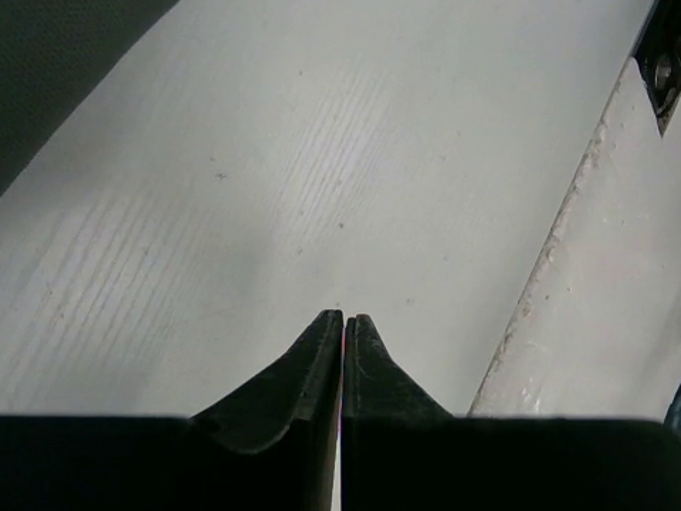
Input: What's the depth of the grey shirt at (x=29, y=54) in this frame (metres)?
Output: 0.152 m.
Input: Which is the more distant of the point at (x=248, y=267) and the point at (x=464, y=243)?
Output: The point at (x=464, y=243).
Input: Is the point at (x=335, y=108) or the point at (x=288, y=365) the nearer one?
Output: The point at (x=288, y=365).
